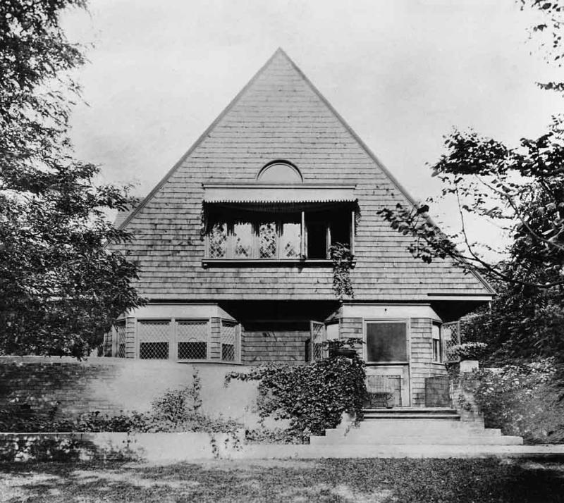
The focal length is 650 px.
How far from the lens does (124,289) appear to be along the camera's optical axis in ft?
39.0

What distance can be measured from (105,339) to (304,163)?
781 centimetres

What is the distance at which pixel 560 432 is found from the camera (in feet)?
39.2

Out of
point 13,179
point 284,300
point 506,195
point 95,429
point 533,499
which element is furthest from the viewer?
point 284,300

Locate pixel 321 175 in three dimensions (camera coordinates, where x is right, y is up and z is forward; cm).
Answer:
(118, 227, 1934)

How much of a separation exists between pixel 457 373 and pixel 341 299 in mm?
3891

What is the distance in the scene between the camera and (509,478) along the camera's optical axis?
33.9ft

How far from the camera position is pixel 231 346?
62.1 ft

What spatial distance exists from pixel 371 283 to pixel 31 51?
11.3 meters

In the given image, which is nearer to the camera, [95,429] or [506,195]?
[506,195]

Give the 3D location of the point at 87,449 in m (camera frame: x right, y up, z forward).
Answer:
(-3.73, -3.79, 12.52)

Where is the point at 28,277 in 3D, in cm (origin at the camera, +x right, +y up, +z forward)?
(-404, -42, 1040)

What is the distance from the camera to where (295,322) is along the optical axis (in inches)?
762

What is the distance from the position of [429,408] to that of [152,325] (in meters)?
7.88

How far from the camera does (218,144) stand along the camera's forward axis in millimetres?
19516

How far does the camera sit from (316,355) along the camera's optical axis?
60.1 ft

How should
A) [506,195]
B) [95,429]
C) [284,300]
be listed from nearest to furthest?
[506,195]
[95,429]
[284,300]

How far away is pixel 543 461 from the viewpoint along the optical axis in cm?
1218

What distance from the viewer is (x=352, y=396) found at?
15.0 metres

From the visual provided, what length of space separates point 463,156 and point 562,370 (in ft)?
10.4

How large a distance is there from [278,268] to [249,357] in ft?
9.38

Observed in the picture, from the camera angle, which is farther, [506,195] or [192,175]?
[192,175]

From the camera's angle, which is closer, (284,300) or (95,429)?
(95,429)
